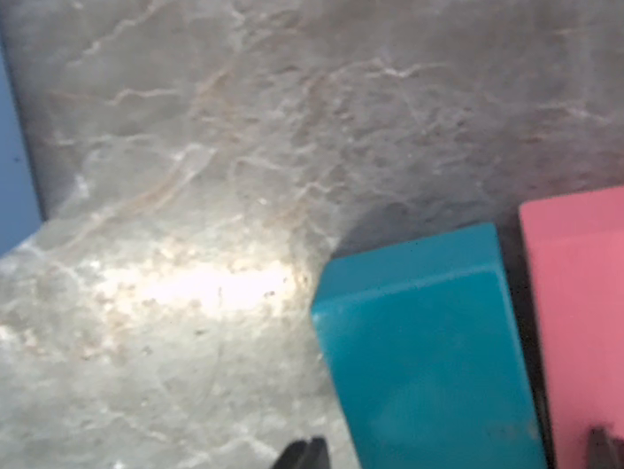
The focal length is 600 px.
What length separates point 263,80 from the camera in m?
0.096

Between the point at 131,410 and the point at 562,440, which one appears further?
the point at 131,410

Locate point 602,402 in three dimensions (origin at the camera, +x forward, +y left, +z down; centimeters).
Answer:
(8.8, -4.5, 2.4)

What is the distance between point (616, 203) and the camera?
85 mm

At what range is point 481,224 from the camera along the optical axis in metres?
0.096

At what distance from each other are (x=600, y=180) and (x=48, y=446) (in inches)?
4.43

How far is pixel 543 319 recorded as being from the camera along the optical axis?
8.6 centimetres

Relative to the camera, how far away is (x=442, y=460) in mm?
98

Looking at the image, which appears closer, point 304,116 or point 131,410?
point 304,116

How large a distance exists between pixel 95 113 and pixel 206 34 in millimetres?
22

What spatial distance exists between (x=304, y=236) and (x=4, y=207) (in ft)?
0.147

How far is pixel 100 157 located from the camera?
10.6 centimetres

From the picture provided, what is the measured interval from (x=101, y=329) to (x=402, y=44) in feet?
0.236

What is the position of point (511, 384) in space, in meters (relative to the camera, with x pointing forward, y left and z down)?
(0.091, -0.031, 0.021)

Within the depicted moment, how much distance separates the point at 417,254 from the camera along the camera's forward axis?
0.095 m

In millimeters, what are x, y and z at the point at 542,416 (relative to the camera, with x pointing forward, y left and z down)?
(105, -42, 30)

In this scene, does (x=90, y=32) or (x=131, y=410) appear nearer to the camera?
(x=90, y=32)

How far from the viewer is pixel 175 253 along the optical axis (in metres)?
0.111

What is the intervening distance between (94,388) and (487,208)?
0.258 feet

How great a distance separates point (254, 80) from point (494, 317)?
0.050m

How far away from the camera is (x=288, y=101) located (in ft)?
0.316
